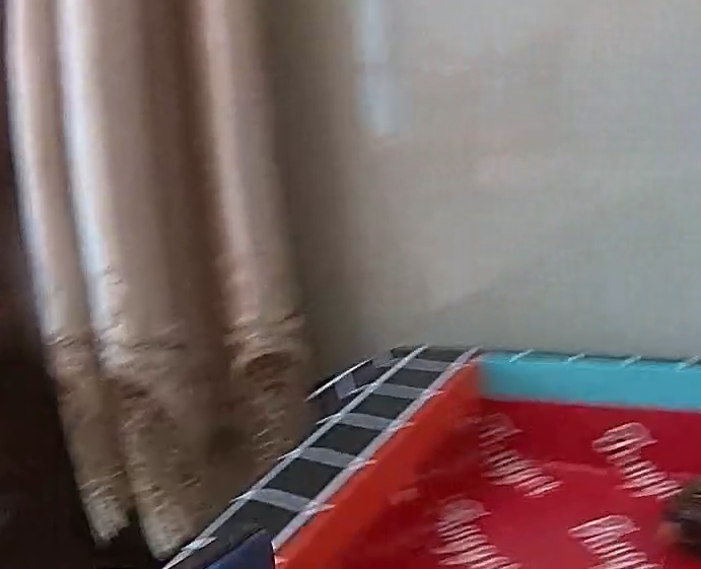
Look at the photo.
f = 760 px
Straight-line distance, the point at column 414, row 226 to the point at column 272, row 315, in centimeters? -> 13
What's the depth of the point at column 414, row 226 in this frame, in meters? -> 0.61
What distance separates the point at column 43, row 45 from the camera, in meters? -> 0.53
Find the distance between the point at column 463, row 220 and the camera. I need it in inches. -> 23
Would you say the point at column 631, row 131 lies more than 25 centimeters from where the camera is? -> Yes.
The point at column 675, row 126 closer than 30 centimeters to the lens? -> No.
